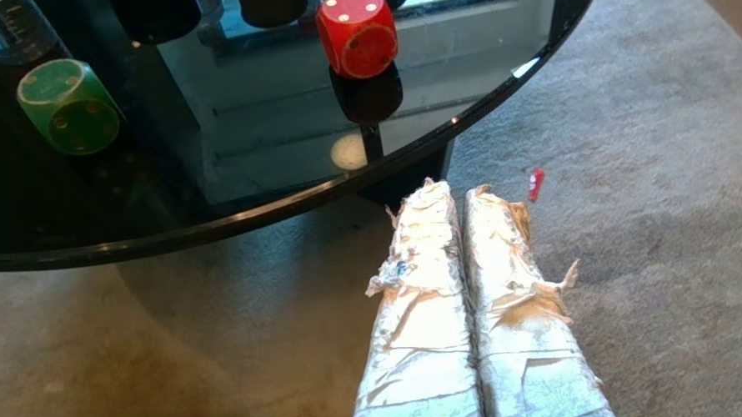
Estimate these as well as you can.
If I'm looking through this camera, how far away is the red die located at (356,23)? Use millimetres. Around 360 mm.
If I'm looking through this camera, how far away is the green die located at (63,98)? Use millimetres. Around 343 mm.
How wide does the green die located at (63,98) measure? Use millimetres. Around 49 mm.
